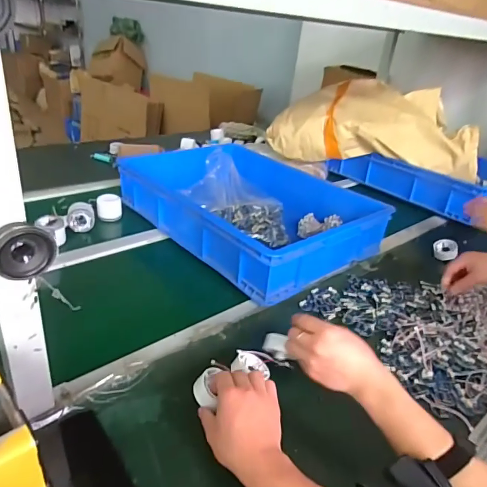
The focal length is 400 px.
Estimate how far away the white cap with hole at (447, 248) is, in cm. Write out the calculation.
Opposite edges: (433, 250), (458, 250)
Real size ≈ 6.4 cm
Apparent size = 458 - 433 = 25 px
Distance from the camera = focal length * real size / apparent size = 400 * 6.4 / 25 = 102.4 cm
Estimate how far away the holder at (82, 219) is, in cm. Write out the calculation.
Opposite edges: (80, 201), (80, 233)
Real size ≈ 7.5 cm
Apparent size = 233 - 201 = 32 px
Distance from the camera = focal length * real size / apparent size = 400 * 7.5 / 32 = 93.8 cm
